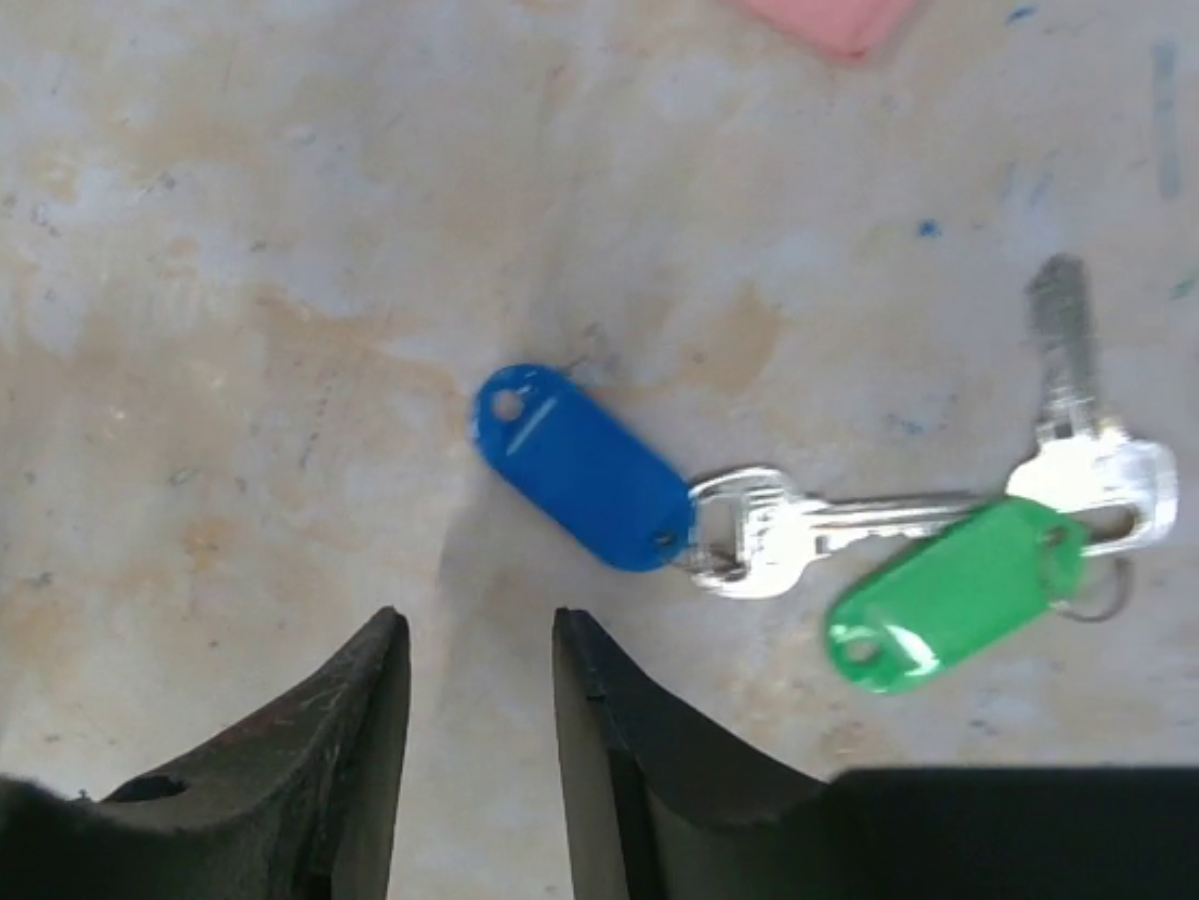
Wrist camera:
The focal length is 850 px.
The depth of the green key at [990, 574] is 15.2 cm.
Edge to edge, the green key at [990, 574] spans 2.1 cm.
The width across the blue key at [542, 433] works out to 2.1 cm.
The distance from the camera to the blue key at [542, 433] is 16.0 cm.
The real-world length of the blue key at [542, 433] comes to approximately 4.8 cm.
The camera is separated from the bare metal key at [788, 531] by 15.9 cm.
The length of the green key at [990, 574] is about 4.9 cm.
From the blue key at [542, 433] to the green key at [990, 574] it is 8.5 cm.
